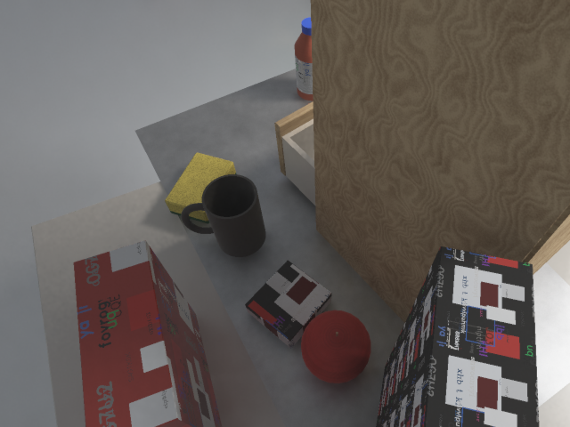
How much distance separates the camera from the sponge located at 197,183, in cm? A rough figure will do. Leave out the unit.
Answer: 67
Calculate the distance from the sponge located at 197,183 to the box located at 289,302. (Unit: cm) A rough figure will do. Leave out the unit.
Answer: 24
Which is more close to camera, pixel 280,149 or the box located at 289,302?
Answer: box located at 289,302
what depth is pixel 496,344 at
(Unit: cm) A rough figure will do. Leave out the unit.
Answer: 24
Find the distance between the mug located at 229,203 and pixel 394,376. (Unit: cm) A rough figure will do. Leave out the unit.
Answer: 34
How much distance separates the camera from the mug located at 229,203, in cm? A rough figure will do. Leave out the unit.
Answer: 63
Is pixel 394,376 more in the foreground than pixel 268,295? Answer yes or no.
Answer: Yes
What distance is pixel 247,384 from the camera at, in cm? A rough figure will do. Leave out the unit.
Answer: 53
